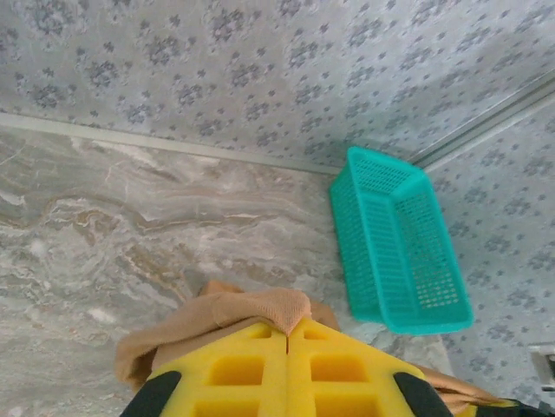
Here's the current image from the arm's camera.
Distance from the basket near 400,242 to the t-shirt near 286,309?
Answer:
75.5 centimeters.
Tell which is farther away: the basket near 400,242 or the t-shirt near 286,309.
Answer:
The basket.
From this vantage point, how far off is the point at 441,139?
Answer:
78.9 centimeters.
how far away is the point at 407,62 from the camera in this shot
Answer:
52.6 centimeters.
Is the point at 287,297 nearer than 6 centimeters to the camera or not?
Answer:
No.
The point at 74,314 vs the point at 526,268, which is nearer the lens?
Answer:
The point at 74,314.
